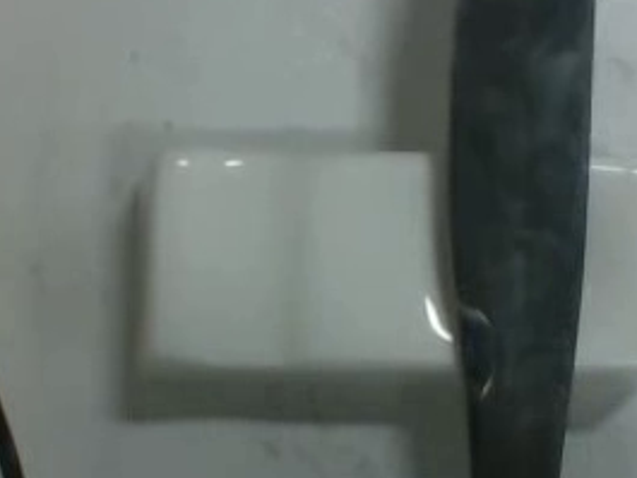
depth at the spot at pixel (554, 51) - 7.6 in
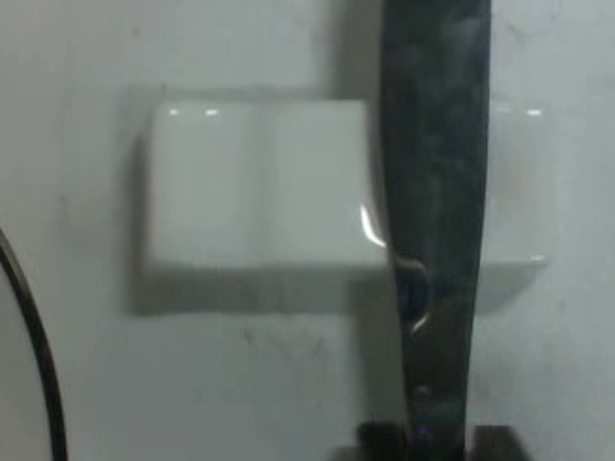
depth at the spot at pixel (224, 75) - 8.4 in
